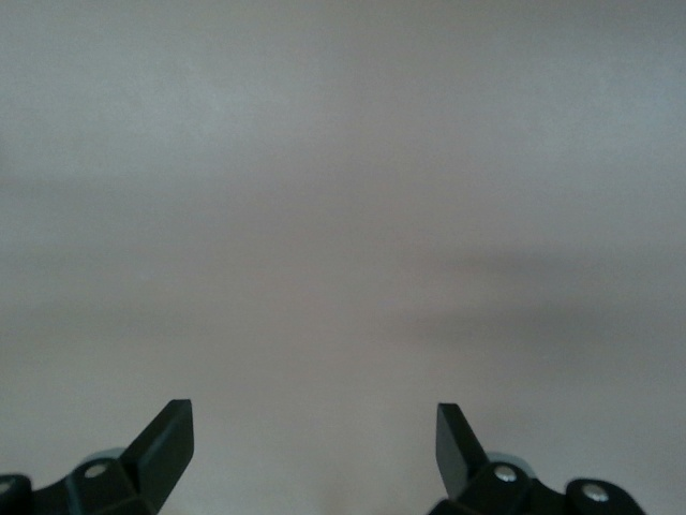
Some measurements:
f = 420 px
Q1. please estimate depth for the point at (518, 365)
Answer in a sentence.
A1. The depth is 55.8cm.

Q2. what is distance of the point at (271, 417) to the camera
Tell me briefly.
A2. Roughly 59.2cm.

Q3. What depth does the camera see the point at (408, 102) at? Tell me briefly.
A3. Maybe 49.4cm.

